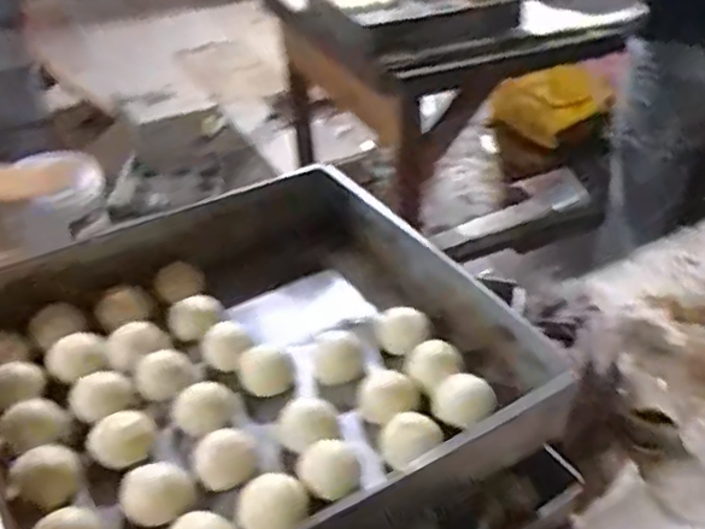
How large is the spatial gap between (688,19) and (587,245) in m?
0.652

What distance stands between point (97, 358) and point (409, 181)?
1378mm

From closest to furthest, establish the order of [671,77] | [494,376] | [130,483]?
[130,483] → [494,376] → [671,77]

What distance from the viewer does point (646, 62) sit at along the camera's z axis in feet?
5.641

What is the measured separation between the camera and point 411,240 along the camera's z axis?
2.413ft

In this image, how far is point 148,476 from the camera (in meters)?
0.567

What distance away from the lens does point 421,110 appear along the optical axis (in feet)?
5.828

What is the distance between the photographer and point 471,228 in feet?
7.643

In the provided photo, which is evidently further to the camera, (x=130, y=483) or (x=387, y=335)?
(x=387, y=335)

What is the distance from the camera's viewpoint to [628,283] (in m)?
1.040

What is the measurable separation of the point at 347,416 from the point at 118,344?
236mm

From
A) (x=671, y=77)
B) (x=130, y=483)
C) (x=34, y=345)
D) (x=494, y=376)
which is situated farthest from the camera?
(x=671, y=77)

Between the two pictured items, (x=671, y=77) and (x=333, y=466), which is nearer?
(x=333, y=466)

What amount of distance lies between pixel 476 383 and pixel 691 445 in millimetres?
329

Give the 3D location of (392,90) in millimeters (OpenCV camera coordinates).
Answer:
(100, -399, 1737)

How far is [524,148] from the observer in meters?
2.843

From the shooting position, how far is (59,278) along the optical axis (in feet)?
2.510

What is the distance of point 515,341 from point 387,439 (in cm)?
13.8

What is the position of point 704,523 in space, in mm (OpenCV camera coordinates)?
(351, 257, 676)

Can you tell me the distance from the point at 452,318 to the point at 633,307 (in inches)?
15.39

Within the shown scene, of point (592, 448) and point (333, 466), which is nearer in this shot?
point (333, 466)

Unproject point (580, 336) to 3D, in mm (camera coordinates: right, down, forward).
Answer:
(264, 84, 816)

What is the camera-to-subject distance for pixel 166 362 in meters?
0.664
